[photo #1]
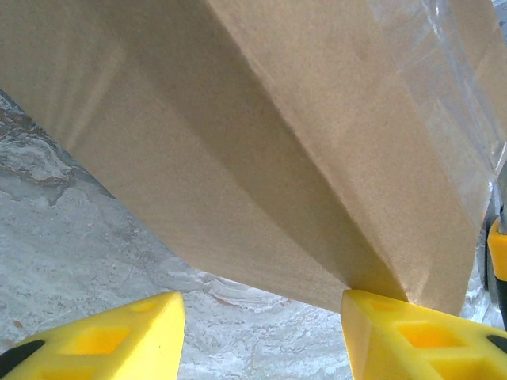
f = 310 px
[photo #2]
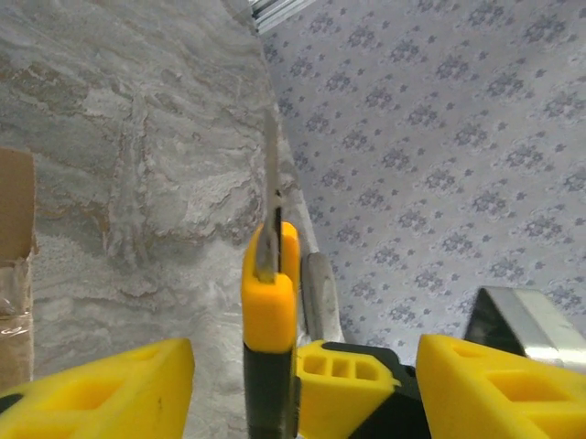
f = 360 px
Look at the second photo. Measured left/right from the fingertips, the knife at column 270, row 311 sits 0.3 in left.
